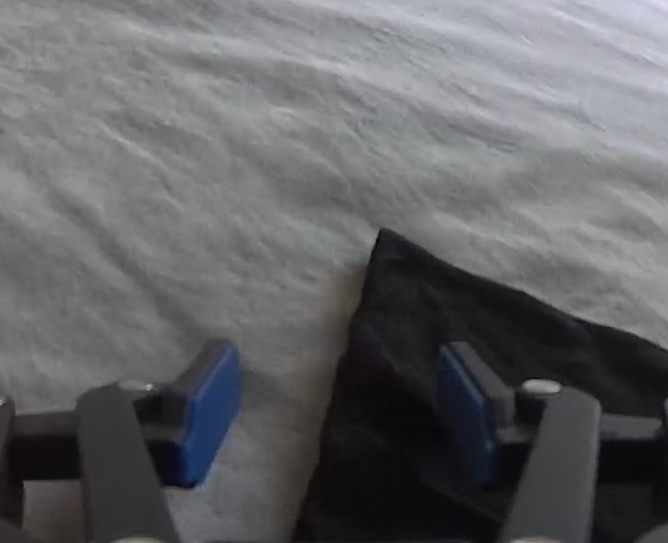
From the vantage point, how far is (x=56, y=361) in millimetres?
144

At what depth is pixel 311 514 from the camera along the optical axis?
0.458ft

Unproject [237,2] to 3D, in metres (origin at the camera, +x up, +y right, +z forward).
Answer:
(0.118, -0.043, 0.284)

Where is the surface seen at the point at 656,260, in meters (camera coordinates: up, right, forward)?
(0.002, 0.135, 0.265)

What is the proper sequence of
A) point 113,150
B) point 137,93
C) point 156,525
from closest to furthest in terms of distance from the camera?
1. point 156,525
2. point 113,150
3. point 137,93

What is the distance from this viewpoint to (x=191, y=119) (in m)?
0.219

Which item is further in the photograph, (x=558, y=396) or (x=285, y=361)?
(x=285, y=361)

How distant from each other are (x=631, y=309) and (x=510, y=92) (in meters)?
0.135

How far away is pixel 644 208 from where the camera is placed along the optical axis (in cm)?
29.1

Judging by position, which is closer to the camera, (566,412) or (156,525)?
(156,525)

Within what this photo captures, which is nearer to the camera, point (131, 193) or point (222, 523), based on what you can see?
point (222, 523)

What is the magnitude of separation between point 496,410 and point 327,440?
2.14 inches

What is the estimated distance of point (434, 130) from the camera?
0.877 ft

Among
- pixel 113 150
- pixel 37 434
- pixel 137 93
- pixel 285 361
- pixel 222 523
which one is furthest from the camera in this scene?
pixel 137 93

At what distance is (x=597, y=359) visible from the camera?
19.4 cm

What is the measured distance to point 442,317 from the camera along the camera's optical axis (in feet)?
0.607

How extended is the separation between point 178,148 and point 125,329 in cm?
7.2

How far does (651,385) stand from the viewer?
7.58 inches

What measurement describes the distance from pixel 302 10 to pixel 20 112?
0.155 m

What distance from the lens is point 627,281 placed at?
0.245 metres

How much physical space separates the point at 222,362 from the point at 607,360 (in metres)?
0.122

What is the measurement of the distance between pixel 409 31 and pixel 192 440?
0.271 meters

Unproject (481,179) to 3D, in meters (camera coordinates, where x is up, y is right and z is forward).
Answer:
(0.034, 0.056, 0.255)
